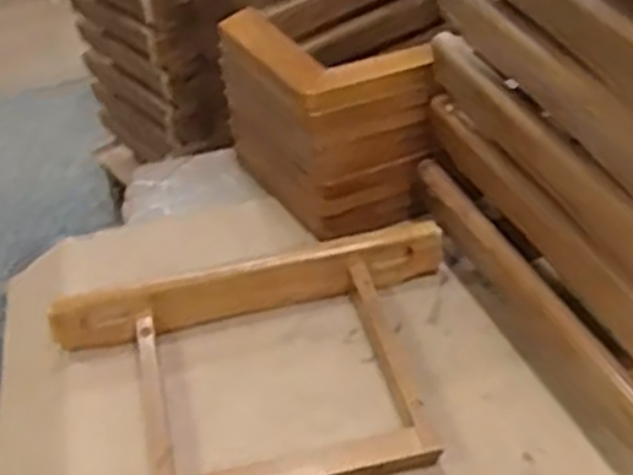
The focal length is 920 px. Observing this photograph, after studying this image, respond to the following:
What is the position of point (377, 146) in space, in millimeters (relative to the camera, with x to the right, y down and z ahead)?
(79, -119, 1211)

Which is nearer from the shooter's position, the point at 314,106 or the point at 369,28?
the point at 314,106

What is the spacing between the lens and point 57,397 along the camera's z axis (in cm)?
115.6

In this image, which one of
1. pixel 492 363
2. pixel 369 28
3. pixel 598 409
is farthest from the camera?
pixel 369 28

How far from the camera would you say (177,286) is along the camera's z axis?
45.27 inches

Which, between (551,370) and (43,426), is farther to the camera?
(43,426)

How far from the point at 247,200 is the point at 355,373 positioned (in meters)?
0.350

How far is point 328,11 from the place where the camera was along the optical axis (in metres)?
1.577

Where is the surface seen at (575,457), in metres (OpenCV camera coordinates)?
(0.260, 0.219, 0.979)

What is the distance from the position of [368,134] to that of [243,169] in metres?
0.333

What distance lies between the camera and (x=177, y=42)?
1.760 meters

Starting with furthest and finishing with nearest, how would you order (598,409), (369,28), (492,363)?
(369,28) > (492,363) > (598,409)

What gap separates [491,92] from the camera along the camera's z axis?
3.444 ft

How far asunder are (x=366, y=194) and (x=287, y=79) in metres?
0.195

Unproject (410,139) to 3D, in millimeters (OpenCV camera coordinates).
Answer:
(123, -130, 1217)

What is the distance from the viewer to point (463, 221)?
1144 mm

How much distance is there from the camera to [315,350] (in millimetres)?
1143

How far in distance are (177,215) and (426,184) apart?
38.6 centimetres

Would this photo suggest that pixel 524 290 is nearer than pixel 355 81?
Yes

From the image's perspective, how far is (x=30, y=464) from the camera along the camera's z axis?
1.103m

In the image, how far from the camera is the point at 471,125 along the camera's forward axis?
45.27 inches

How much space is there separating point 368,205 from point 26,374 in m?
0.502

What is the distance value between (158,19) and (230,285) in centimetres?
79.3
